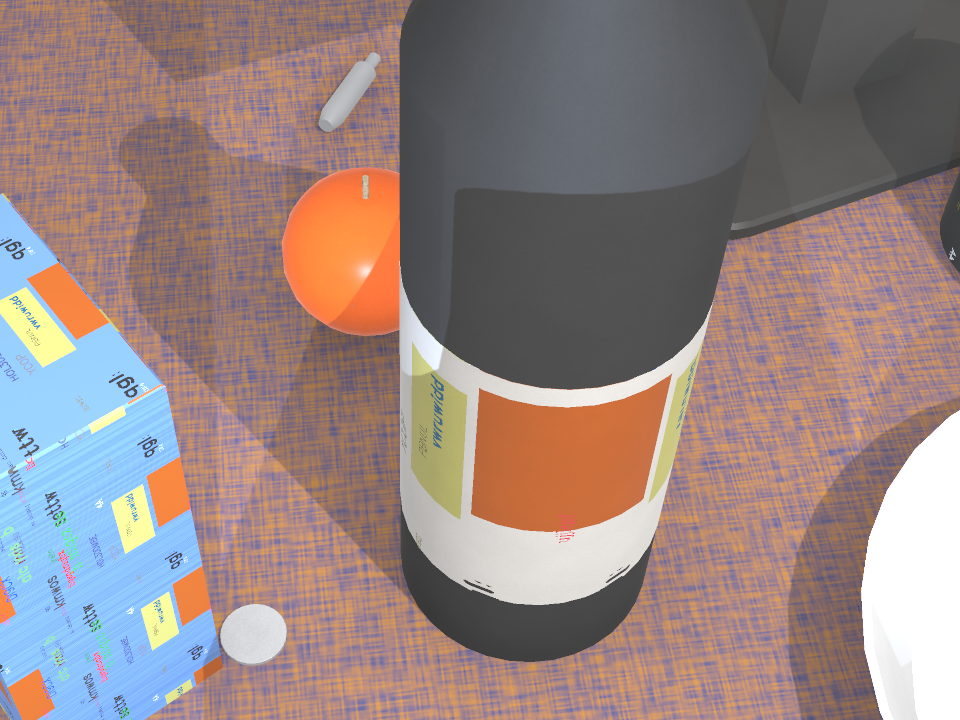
1. I'd like the distance from the camera to the coin @ 253,634.
52.0 cm
2. What's the distance to the plug @ 348,93 from the camera position?
67.5 cm
3. Let me check the distance from the plug @ 348,93 to the coin @ 253,634.
26.3 cm
4. Is the surface at 554,146 farther from the camera than the surface at 549,597?
No
